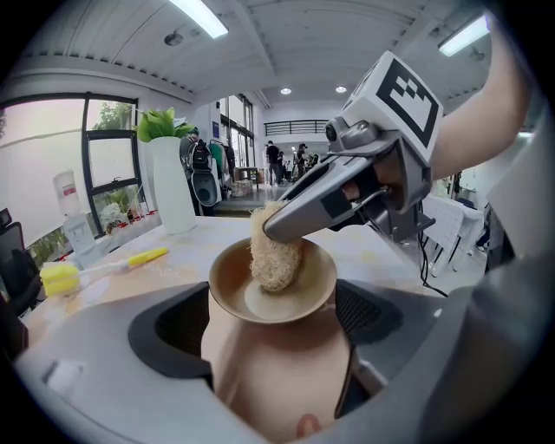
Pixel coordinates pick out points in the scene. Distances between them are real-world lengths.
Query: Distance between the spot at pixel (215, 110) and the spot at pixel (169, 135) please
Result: 435.1 cm.
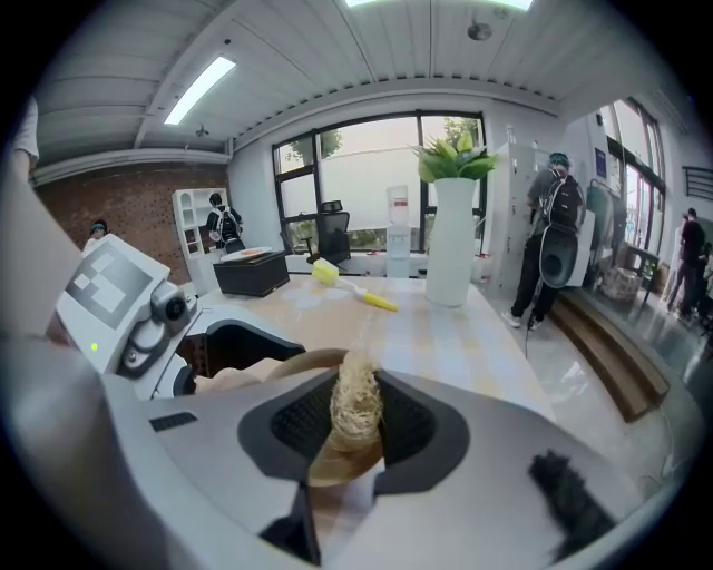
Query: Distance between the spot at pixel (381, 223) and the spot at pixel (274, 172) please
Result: 231.5 cm.
